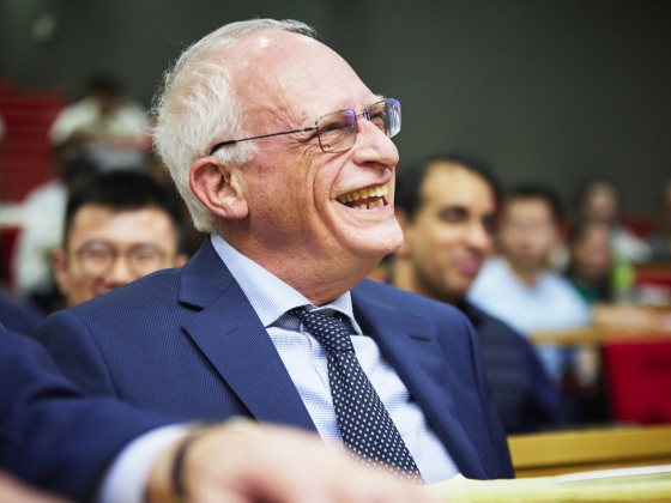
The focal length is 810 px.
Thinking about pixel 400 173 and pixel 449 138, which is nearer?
pixel 400 173

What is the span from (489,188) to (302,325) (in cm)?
137

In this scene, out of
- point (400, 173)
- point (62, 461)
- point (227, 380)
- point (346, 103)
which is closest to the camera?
point (62, 461)

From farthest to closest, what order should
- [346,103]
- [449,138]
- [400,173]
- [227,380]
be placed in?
1. [449,138]
2. [400,173]
3. [346,103]
4. [227,380]

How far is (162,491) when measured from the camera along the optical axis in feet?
1.83

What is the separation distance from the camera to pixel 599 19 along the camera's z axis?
25.6ft

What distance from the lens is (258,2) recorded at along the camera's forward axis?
7877 millimetres

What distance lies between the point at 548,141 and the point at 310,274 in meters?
6.88

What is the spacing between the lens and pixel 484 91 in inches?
303

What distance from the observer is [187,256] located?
2.27 m

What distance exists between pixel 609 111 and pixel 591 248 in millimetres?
3701

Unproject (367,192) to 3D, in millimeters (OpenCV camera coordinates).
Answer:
(55, -104, 1414)

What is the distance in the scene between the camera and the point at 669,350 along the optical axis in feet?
8.15

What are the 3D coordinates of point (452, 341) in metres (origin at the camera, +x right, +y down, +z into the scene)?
(0.23, 0.18, 1.59)

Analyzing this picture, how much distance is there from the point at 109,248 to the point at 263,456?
1569 mm

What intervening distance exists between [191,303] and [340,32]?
6515 mm

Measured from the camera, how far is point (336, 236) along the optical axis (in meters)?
1.36

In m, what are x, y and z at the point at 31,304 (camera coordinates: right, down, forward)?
(-1.44, 0.25, 3.85)

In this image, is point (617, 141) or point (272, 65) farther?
point (617, 141)

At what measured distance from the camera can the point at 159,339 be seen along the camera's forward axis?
1.24 metres

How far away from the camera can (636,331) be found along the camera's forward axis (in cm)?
346

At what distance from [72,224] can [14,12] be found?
27.2 ft

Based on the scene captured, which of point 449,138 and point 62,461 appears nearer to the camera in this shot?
point 62,461
